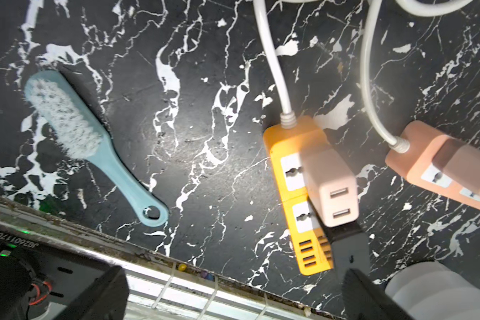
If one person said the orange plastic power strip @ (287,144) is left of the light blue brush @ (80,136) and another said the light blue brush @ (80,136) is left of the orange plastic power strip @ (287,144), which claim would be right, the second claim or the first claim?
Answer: the second claim
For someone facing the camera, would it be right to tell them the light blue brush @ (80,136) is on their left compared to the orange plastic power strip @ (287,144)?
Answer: no
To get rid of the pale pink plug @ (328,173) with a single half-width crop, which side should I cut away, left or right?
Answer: right
